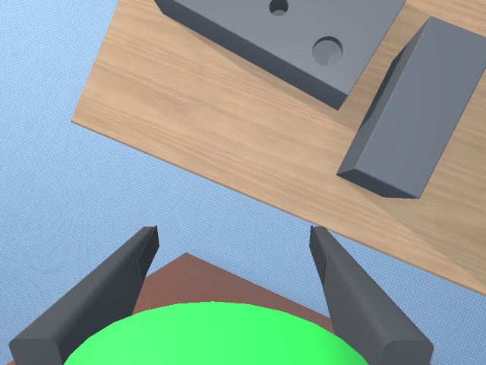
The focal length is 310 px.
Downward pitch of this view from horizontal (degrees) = 83
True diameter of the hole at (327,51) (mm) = 25
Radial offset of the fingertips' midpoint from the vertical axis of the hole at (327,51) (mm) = 147
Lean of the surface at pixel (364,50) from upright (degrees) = 90
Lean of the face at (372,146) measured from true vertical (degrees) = 89
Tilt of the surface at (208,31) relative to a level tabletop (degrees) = 90
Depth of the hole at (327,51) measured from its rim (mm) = 7
